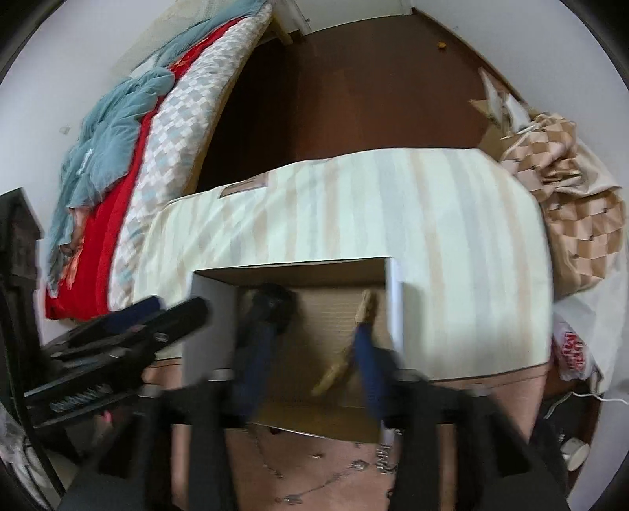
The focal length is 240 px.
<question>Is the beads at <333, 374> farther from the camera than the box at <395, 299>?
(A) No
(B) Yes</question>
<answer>(B) Yes</answer>
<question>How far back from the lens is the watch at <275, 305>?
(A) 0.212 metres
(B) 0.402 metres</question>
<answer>(A) 0.212 metres</answer>
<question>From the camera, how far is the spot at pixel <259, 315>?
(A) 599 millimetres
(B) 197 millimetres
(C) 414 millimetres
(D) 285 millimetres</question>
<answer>(B) 197 millimetres</answer>
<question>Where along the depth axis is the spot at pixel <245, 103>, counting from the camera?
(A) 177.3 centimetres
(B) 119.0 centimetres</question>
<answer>(B) 119.0 centimetres</answer>
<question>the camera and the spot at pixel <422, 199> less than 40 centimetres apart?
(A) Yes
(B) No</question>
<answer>(A) Yes</answer>
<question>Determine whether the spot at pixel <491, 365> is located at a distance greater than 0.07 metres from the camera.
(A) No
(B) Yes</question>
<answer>(B) Yes</answer>
